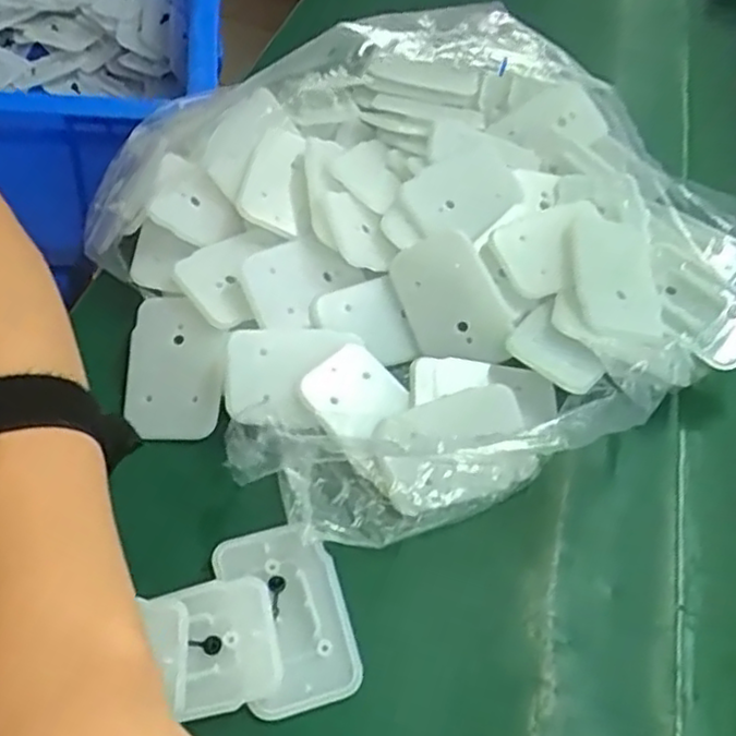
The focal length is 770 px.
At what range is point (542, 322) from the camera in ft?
1.174

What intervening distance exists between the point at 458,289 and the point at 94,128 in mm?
250

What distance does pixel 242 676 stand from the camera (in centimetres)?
26.7

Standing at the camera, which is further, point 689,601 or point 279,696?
point 689,601

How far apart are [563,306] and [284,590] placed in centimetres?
18.3

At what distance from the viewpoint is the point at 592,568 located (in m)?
0.309

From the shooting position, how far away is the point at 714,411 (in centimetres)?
38.6

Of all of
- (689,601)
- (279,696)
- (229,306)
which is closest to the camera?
(279,696)

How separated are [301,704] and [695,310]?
253mm

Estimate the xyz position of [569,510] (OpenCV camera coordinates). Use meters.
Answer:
(0.084, 0.060, 0.325)

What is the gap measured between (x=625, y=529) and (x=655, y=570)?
0.066ft

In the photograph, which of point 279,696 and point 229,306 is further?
point 229,306

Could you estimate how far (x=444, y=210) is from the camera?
38.0 centimetres

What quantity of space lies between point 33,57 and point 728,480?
0.646 m

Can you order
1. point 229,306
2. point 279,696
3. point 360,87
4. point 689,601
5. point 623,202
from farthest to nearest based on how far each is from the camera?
point 360,87 > point 623,202 > point 229,306 > point 689,601 > point 279,696

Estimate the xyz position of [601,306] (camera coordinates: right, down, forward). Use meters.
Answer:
(0.108, -0.029, 0.362)

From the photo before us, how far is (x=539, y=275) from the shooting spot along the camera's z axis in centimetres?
37.4

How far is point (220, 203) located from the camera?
376mm

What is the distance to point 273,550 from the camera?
0.300m

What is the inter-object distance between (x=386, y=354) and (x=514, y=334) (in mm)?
60

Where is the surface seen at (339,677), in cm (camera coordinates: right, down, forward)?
(-1.0, 11.1, 27.5)

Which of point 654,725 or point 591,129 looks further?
point 591,129

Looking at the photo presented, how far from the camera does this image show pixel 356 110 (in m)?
0.438
